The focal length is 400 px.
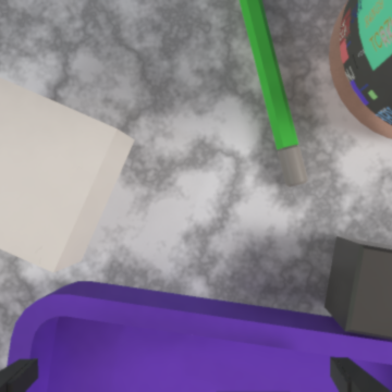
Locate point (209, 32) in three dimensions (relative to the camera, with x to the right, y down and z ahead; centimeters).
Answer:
(0.5, -6.3, 15.1)

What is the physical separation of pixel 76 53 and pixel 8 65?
2.7 cm

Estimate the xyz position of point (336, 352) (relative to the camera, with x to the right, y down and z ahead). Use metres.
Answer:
(0.046, 0.051, 0.125)

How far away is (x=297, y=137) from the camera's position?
0.15 m

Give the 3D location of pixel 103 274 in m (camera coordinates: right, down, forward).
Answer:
(-0.035, 0.030, 0.154)

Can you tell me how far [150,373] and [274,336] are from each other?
52 mm

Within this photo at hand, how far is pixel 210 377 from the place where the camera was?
0.482 feet

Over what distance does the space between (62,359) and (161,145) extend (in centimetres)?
8.8

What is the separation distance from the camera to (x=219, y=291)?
0.15 metres

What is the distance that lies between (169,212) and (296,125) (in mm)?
58

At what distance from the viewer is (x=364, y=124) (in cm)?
14.5

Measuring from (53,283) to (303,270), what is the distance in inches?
3.75

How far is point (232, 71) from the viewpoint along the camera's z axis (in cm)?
15.0

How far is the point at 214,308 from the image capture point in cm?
13.7

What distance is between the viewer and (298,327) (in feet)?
0.42

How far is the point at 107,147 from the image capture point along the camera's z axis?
130 mm

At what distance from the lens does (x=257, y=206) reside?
149 mm
